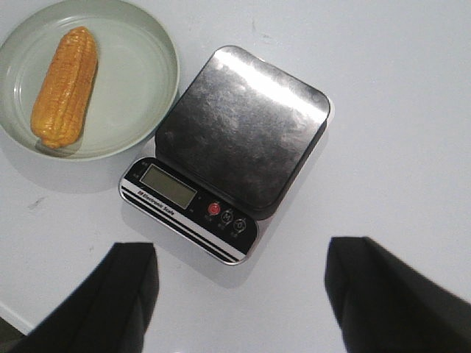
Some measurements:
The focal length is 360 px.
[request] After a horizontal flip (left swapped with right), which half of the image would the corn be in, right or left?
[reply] right
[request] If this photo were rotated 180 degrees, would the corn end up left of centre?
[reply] no
